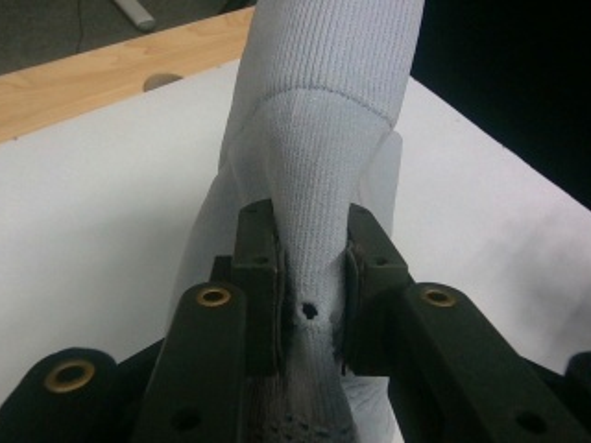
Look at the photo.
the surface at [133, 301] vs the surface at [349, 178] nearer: The surface at [349, 178]
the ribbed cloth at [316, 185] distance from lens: 9 centimeters
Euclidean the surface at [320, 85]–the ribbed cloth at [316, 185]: 3 centimeters
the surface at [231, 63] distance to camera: 41 centimeters
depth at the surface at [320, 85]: 10 centimeters
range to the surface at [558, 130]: 67 centimeters
